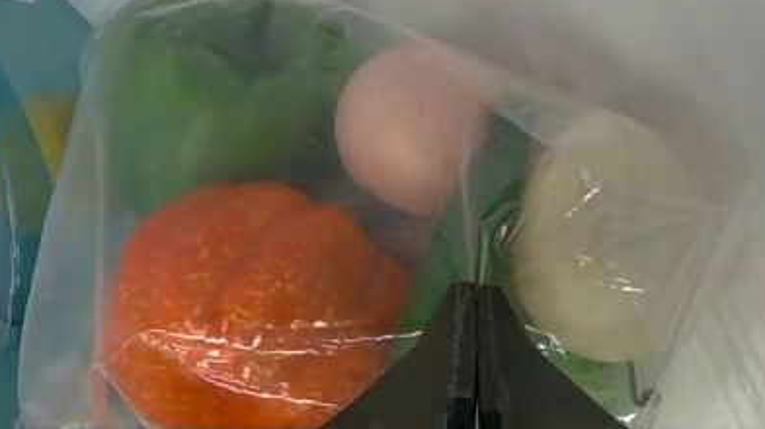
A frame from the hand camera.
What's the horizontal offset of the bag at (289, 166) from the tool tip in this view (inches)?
1.8 in left.
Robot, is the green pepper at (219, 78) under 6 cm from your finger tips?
no
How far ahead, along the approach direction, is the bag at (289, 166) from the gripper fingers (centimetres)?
4.4 cm.
